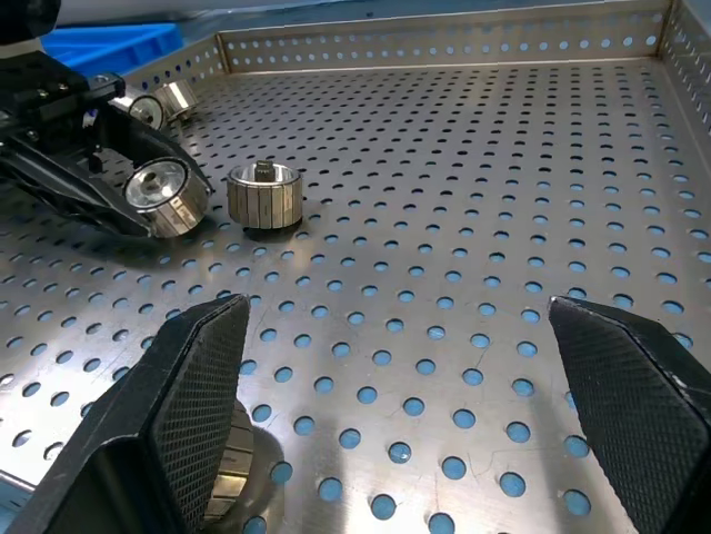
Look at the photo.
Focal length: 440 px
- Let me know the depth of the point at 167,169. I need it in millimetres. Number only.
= 241
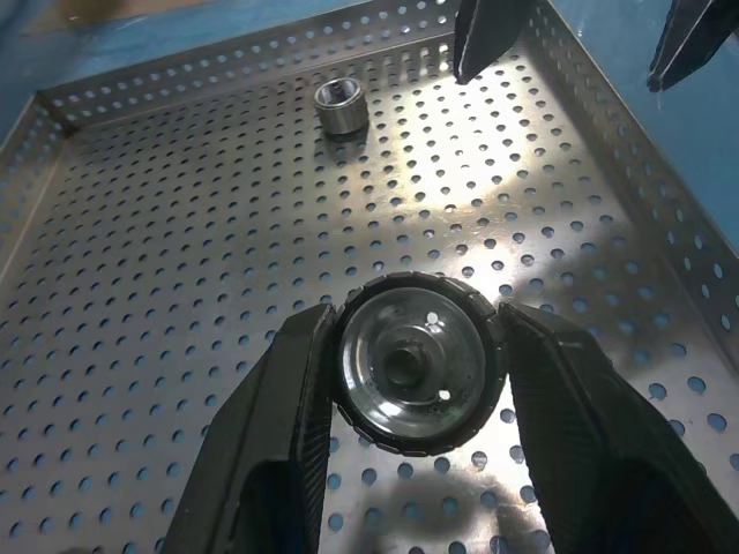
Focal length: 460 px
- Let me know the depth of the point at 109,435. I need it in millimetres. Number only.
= 227
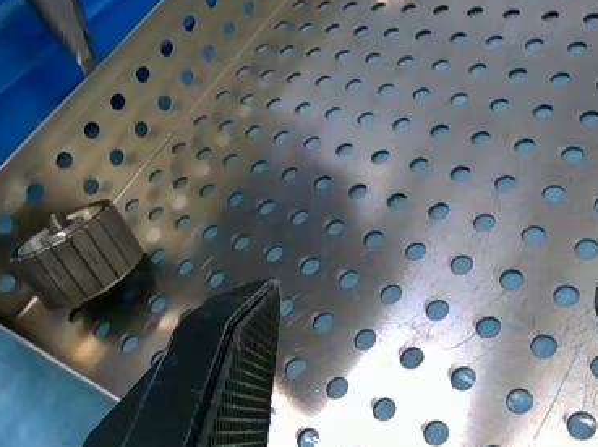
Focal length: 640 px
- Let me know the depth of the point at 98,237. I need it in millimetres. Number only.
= 208
